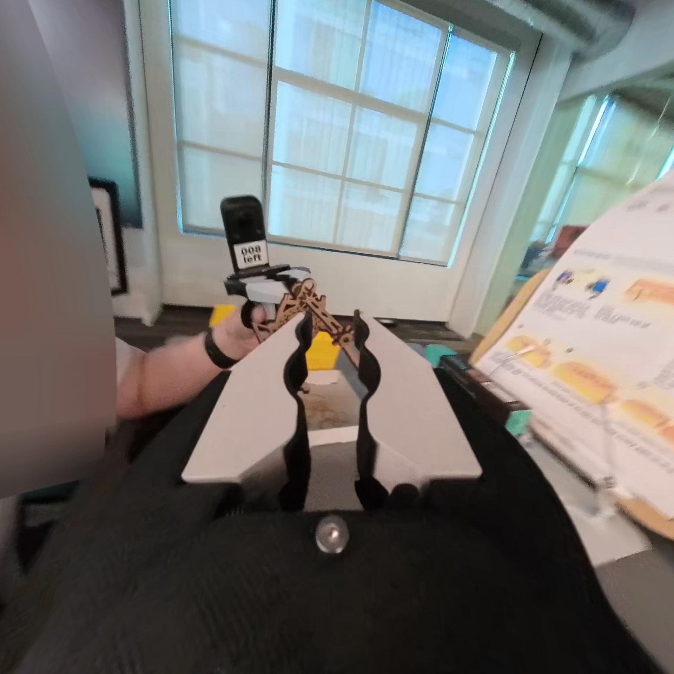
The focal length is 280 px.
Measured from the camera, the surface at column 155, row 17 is 2.006 m away.
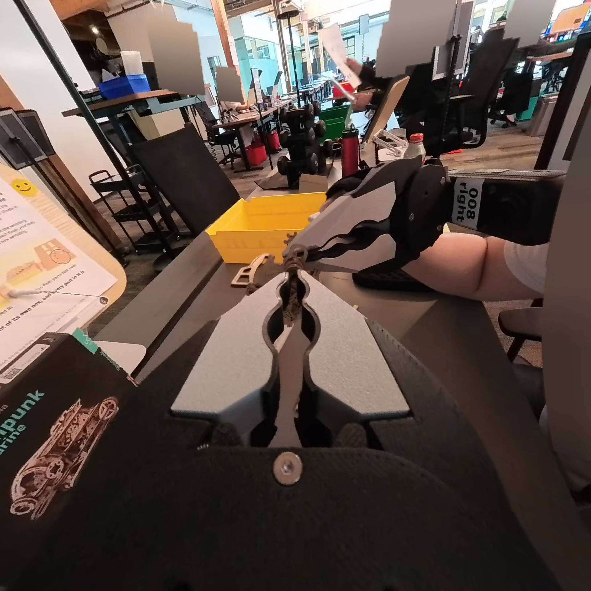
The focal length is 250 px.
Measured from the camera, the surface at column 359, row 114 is 2.418 m away.
